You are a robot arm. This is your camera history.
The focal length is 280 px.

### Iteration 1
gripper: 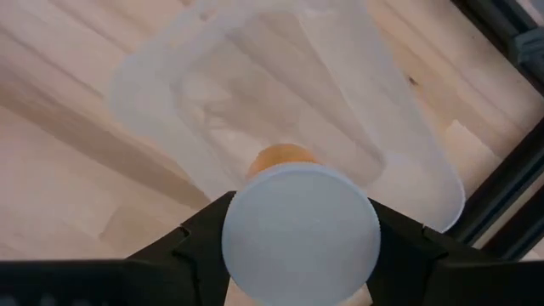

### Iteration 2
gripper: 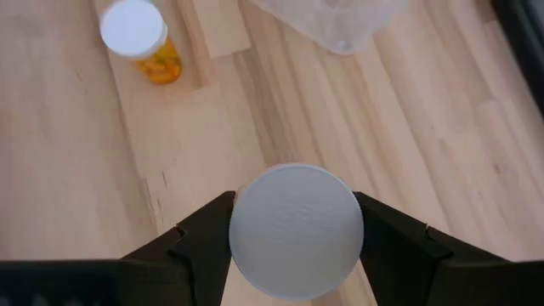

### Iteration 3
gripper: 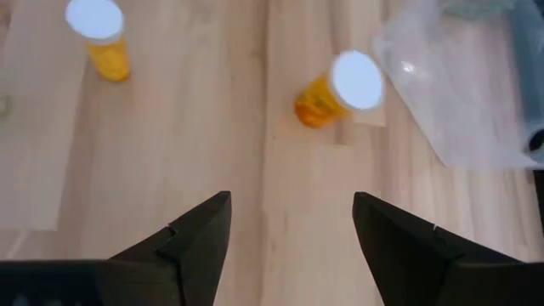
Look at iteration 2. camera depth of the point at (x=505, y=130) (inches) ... 10.6

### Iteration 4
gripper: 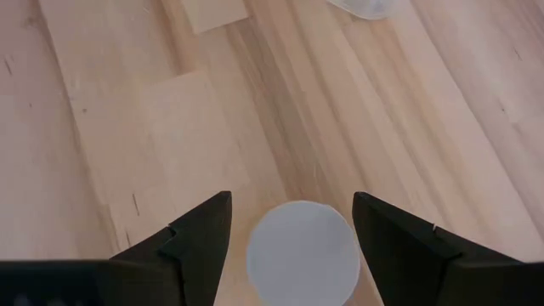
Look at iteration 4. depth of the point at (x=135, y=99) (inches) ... 7.2
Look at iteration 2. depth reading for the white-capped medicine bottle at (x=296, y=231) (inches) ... 3.5

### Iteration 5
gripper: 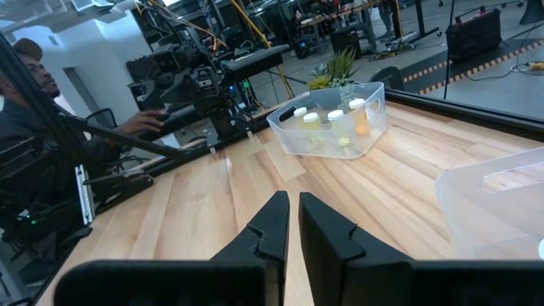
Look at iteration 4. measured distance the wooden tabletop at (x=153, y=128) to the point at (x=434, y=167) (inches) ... 7.5
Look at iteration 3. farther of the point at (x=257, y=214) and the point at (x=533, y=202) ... point at (x=533, y=202)
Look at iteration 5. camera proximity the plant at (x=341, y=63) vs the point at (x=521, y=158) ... point at (x=521, y=158)
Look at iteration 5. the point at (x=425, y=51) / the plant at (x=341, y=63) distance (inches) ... 149.1
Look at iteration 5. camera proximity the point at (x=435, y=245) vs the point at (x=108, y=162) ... point at (x=435, y=245)
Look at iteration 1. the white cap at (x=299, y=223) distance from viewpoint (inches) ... 2.9
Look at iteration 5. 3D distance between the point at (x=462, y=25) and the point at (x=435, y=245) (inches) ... 139.1
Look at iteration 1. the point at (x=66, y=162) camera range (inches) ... 8.9
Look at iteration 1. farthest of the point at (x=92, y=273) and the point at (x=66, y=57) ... point at (x=66, y=57)
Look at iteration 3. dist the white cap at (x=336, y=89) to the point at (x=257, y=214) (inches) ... 4.5
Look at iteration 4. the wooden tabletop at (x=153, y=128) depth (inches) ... 7.1
